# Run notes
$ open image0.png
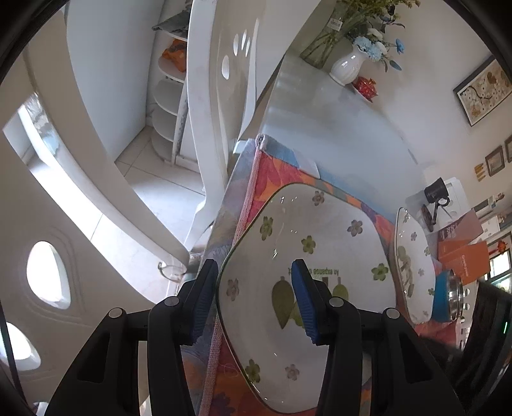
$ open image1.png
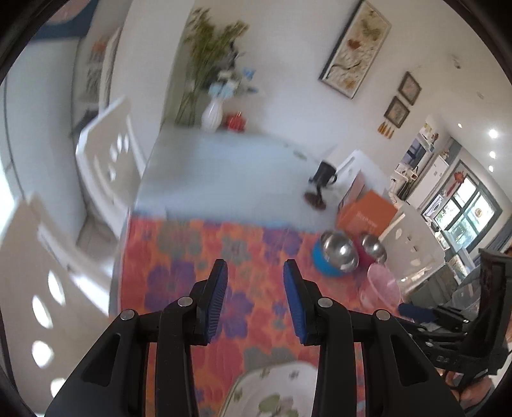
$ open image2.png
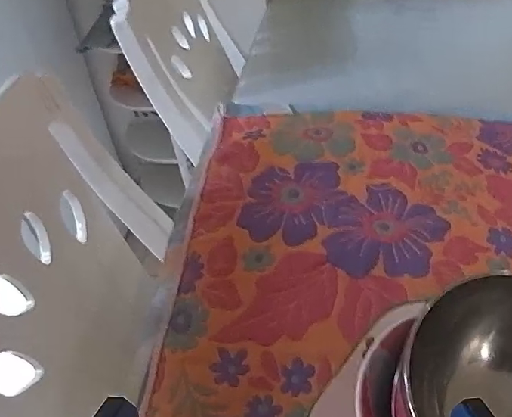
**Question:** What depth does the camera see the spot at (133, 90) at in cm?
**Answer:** 108.3 cm

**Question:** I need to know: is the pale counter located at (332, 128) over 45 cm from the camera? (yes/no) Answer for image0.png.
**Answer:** No

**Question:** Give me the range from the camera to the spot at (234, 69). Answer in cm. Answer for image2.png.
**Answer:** 80.1 cm

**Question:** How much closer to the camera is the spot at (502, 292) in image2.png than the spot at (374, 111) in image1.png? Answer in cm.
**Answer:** 75.2 cm

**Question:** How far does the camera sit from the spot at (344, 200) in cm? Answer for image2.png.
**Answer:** 38.8 cm

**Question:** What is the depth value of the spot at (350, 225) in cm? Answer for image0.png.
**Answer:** 18.6 cm

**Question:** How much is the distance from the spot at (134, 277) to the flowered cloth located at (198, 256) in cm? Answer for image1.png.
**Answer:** 11.9 cm

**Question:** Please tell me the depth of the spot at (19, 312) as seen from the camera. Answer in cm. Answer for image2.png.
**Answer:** 31.1 cm

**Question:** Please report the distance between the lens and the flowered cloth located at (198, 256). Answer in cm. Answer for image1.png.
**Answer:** 32.8 cm

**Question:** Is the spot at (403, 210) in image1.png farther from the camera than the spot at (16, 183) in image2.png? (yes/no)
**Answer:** Yes

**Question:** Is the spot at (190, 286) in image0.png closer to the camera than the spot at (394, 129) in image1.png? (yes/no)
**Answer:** Yes

